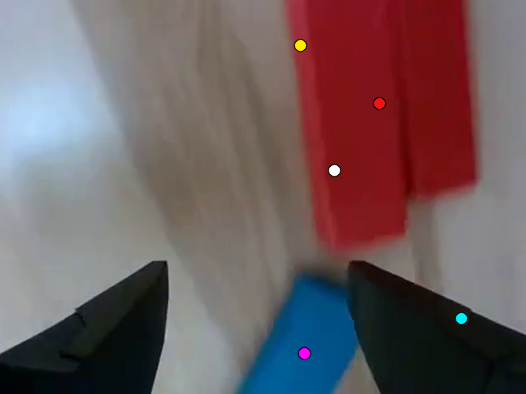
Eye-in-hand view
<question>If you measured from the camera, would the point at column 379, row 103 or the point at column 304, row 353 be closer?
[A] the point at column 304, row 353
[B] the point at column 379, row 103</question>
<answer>B</answer>
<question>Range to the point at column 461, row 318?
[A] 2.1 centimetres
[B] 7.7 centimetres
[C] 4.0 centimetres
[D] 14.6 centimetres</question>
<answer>B</answer>
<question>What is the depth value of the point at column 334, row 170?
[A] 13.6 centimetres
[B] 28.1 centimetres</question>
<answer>A</answer>
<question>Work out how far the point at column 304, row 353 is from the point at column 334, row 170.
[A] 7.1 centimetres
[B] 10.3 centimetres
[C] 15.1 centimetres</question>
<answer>A</answer>
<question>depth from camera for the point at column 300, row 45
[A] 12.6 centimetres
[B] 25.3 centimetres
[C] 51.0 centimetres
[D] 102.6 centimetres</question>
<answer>A</answer>
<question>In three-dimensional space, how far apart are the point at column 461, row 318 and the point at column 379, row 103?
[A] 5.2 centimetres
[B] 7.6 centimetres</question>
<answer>B</answer>
